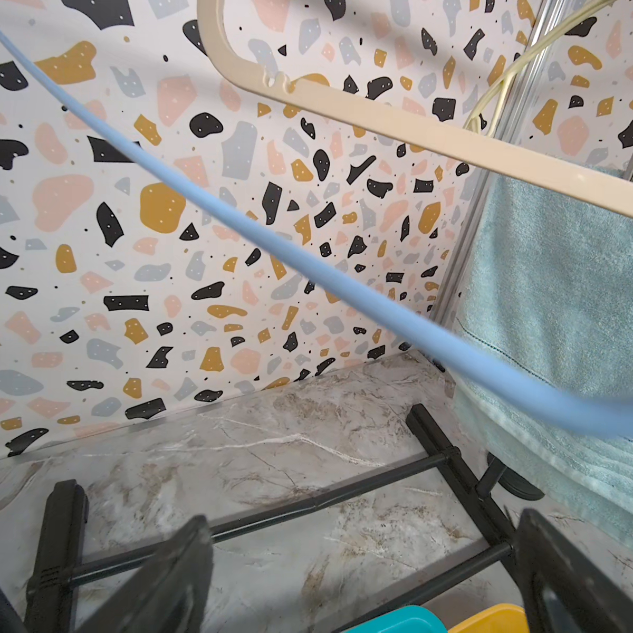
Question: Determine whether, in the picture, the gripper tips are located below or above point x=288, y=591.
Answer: above

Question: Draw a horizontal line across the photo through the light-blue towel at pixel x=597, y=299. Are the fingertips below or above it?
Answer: below

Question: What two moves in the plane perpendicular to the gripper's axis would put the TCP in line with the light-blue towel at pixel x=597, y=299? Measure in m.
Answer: right 0.206, down 0.030

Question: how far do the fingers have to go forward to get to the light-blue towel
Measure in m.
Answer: 0.224

